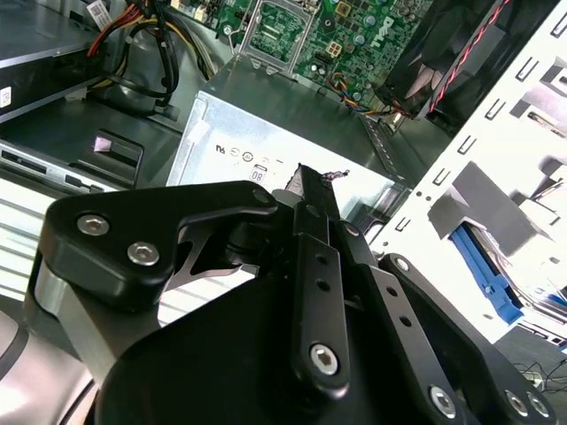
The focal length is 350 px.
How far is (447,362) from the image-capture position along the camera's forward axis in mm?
91

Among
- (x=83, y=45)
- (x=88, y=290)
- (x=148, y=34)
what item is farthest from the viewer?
(x=148, y=34)

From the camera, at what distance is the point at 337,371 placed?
2.47 inches

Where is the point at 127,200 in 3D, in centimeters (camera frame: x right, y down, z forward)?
(-3.8, -0.2, 8.5)

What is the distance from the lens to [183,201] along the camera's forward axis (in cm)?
9.5

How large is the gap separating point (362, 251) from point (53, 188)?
20.6 centimetres

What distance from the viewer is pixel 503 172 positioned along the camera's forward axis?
1.234ft

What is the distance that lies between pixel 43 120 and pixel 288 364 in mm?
299

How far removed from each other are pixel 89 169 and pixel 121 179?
0.81 inches

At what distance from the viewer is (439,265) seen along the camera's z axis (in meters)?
0.455

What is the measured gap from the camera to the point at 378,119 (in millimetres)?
347

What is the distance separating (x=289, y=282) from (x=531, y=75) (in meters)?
0.170

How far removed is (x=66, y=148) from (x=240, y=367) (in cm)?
25.4

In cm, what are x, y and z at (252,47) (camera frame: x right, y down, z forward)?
(-2.5, -14.0, 30.0)

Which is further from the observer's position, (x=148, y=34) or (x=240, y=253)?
(x=148, y=34)

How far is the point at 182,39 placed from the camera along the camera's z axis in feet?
1.013

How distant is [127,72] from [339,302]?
1.110 ft

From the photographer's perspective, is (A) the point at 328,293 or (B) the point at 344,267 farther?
(B) the point at 344,267

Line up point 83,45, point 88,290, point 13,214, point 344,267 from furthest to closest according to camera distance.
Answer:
point 83,45
point 13,214
point 344,267
point 88,290

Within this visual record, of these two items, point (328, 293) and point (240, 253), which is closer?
point (328, 293)

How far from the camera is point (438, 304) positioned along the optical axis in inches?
3.95

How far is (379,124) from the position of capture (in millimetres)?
343

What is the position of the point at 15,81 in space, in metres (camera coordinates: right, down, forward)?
(-0.168, -0.082, 0.218)
